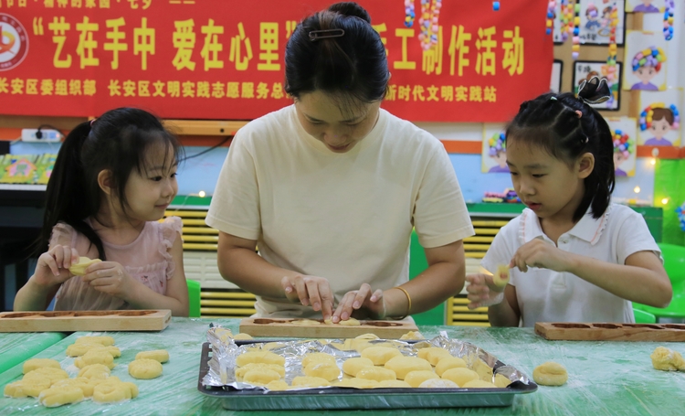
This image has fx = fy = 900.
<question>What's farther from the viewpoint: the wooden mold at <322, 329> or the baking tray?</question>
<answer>The wooden mold.</answer>
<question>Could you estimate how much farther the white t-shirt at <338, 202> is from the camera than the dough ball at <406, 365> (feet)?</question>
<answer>Roughly 1.5 ft.</answer>
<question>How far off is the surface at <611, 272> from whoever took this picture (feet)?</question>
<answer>Roughly 5.0 ft.</answer>
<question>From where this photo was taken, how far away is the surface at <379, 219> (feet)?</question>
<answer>Roughly 5.3 ft.</answer>
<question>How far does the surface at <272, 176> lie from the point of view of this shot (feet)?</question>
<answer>Roughly 5.3 ft.</answer>
